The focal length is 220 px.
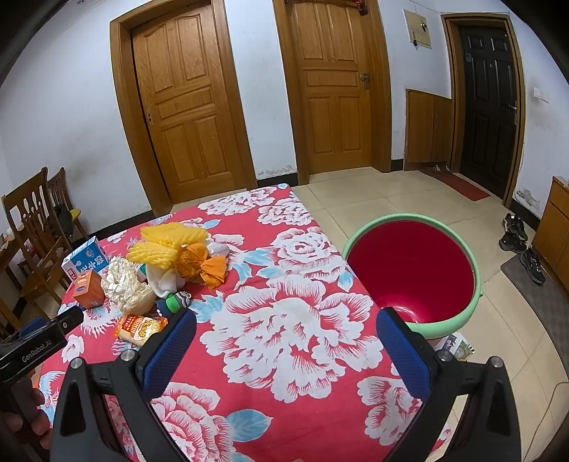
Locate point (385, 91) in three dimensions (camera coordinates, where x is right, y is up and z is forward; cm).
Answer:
(90.4, 140.5, 143.7)

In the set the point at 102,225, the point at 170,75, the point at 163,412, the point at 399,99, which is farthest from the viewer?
the point at 102,225

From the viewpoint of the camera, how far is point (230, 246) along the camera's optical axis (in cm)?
34.1

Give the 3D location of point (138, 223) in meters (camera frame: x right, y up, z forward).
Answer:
(-1.391, 0.231, 1.729)

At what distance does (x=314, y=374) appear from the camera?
6.66 inches

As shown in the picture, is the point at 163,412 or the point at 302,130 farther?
the point at 302,130

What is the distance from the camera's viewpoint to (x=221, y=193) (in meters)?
1.974

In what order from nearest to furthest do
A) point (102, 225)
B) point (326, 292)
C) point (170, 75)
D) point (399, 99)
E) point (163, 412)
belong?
point (163, 412)
point (326, 292)
point (170, 75)
point (399, 99)
point (102, 225)

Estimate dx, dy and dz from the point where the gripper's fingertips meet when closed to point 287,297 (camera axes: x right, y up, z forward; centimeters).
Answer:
(0.2, -2.1, 11.6)

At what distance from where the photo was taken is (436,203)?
4.568 feet

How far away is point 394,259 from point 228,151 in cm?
175.5

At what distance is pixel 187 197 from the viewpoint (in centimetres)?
196.7

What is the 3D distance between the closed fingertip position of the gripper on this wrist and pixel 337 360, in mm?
93

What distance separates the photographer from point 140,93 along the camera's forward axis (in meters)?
1.261

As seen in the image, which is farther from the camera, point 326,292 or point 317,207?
point 317,207

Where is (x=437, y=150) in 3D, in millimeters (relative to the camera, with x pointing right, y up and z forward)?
(1715, 1083, 1833)

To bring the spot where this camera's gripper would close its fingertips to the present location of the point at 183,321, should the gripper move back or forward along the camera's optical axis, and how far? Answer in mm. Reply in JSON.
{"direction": "back", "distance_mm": 35}

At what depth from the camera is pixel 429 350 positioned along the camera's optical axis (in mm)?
64

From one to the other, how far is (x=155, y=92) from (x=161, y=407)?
216.2 centimetres

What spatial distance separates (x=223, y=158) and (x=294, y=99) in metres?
0.817

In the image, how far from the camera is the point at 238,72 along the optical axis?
1.204 m

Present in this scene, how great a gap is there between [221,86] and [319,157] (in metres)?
1.133

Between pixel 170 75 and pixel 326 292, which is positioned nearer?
pixel 326 292

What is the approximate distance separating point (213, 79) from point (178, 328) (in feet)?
6.478

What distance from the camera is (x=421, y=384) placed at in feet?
0.186

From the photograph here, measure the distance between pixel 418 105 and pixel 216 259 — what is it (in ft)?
7.679

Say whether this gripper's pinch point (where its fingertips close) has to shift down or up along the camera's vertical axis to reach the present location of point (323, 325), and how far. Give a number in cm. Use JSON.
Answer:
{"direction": "down", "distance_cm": 4.2}
